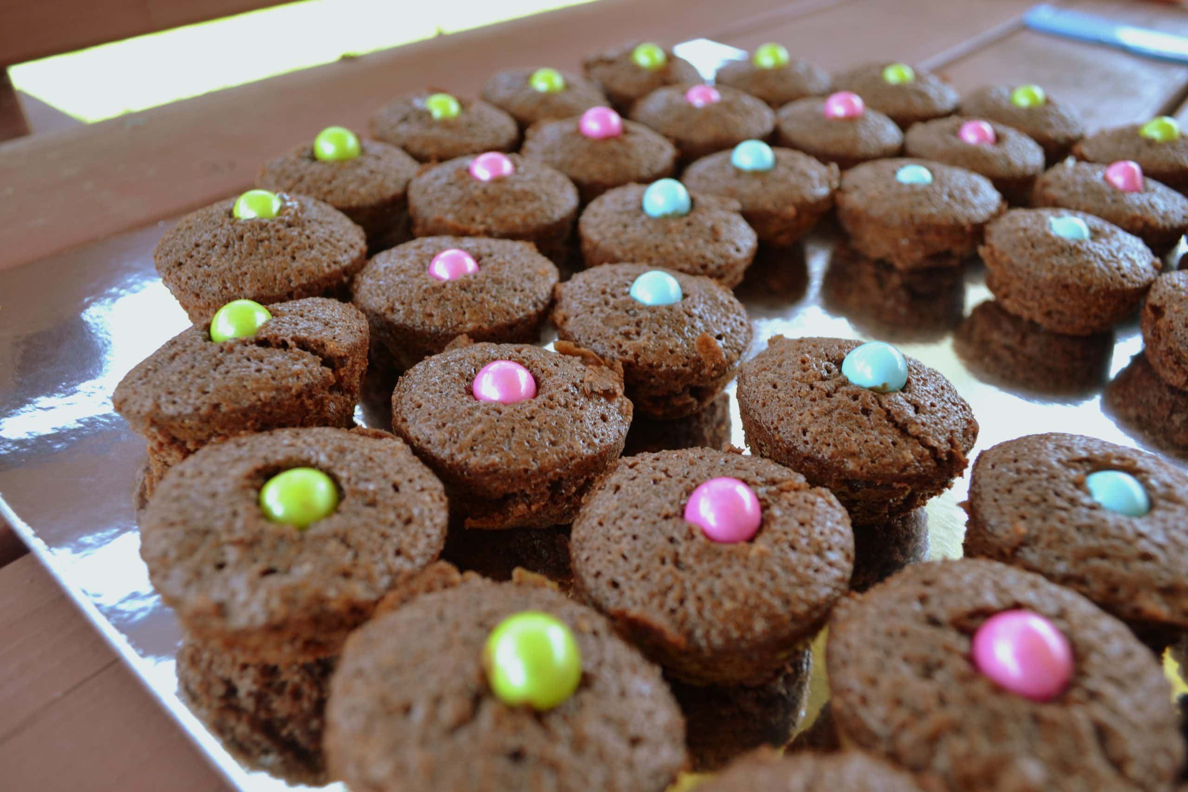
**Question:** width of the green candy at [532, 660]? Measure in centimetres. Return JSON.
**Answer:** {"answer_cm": 1.2}

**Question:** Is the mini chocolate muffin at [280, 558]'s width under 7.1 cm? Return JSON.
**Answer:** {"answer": true}

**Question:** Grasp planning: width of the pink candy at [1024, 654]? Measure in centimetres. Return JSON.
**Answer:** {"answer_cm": 1.2}

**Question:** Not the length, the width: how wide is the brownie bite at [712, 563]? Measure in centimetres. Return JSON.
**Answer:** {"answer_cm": 3.8}

